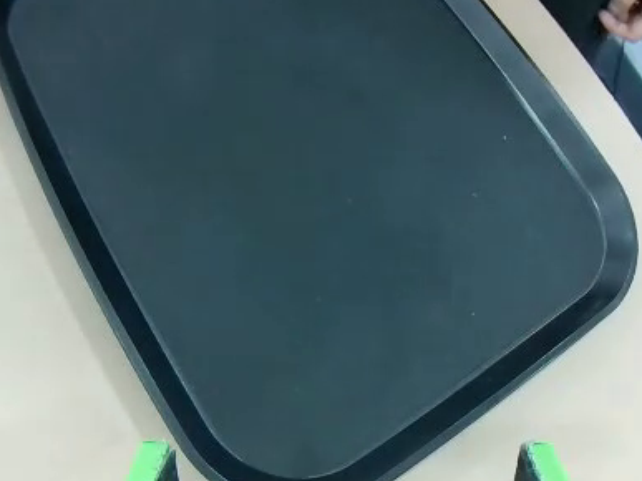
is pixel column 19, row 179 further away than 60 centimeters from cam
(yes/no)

No.

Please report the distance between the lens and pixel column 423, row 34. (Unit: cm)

Maybe 33.2 centimeters.

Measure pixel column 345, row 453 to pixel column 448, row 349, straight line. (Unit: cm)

Just about 6.8 centimeters.

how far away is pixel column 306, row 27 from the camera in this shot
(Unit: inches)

Depth: 12.5 inches.

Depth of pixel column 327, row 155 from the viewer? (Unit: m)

I'd say 0.290 meters.

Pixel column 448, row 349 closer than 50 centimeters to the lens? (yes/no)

Yes.

